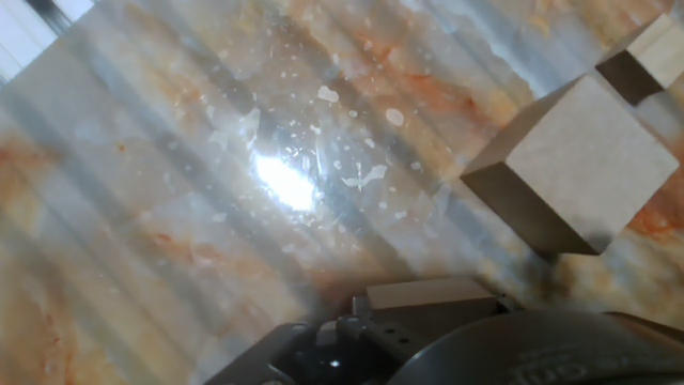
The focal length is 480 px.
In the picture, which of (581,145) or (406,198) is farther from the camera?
(406,198)

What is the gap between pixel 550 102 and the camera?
0.23 meters

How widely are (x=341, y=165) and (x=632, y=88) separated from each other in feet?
0.55

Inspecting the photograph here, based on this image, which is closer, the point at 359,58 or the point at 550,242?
the point at 550,242

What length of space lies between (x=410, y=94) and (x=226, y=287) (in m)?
0.14

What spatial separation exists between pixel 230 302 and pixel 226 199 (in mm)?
54

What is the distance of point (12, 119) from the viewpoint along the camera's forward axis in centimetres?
25.5

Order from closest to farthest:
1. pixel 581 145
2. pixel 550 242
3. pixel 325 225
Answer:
pixel 581 145 → pixel 550 242 → pixel 325 225

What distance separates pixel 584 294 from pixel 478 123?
11.1cm

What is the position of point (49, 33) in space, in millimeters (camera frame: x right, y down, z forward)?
(-161, -86, 260)

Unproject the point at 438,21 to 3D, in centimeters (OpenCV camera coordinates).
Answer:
(5.1, -9.8, 27.4)

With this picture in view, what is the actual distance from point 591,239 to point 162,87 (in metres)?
0.23

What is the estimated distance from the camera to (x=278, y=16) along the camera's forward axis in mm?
268

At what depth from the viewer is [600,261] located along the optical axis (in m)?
0.27

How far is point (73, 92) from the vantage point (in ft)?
0.85

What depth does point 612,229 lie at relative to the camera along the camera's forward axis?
20.9 cm

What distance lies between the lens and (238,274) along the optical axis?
257mm

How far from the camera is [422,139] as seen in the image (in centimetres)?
26.9

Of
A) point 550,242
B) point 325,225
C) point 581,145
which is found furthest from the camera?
point 325,225

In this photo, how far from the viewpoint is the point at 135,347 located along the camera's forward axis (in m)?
0.25

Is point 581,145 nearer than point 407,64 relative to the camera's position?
Yes

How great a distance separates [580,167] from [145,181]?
0.21m

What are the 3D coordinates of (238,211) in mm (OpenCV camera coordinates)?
(-59, 9, 259)
